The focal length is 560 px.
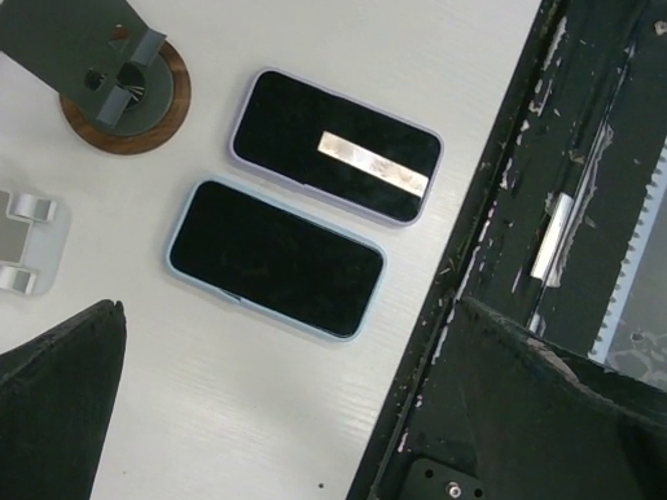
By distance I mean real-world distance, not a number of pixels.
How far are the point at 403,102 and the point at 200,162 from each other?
160 millimetres

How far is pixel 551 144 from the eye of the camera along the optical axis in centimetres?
44.6

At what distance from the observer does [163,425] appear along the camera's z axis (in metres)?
0.39

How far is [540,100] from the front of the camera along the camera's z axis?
0.45 meters

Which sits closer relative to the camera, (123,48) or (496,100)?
(123,48)

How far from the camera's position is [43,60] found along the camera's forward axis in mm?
282

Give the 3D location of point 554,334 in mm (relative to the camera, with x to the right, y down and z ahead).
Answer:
(167, 64, 438)

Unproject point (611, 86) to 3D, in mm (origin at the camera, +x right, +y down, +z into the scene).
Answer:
(220, -130, 455)

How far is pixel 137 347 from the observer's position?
391mm

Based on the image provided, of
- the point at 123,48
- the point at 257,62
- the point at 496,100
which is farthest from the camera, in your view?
the point at 496,100

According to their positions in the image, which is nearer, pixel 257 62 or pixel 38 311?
pixel 38 311

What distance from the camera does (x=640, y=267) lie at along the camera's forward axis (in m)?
0.45

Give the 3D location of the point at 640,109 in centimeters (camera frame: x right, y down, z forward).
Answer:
(24.2, -11.1, 45.6)

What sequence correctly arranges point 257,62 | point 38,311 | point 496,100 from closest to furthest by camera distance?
point 38,311, point 257,62, point 496,100

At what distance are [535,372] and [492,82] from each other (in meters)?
0.38

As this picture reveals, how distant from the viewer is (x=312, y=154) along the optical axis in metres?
0.41

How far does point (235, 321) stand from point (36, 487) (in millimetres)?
310

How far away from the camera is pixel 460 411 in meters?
0.43

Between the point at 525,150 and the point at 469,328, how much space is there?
0.34 m

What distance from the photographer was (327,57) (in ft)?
1.38

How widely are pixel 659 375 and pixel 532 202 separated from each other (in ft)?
0.55

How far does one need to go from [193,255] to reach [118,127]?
105 mm
